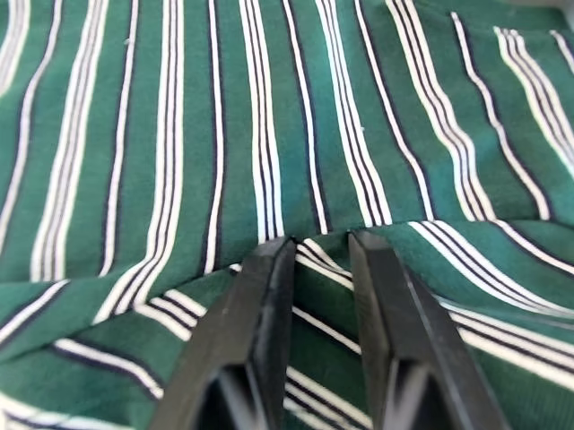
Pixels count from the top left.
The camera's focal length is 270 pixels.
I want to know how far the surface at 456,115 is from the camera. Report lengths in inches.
Around 4.9 inches

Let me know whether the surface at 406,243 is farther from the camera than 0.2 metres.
No

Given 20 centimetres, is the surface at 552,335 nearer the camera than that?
Yes

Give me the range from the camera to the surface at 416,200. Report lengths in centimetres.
Around 11.0 centimetres

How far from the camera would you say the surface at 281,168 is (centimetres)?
Around 11.4 centimetres

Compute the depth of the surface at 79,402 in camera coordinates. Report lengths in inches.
Around 2.9 inches

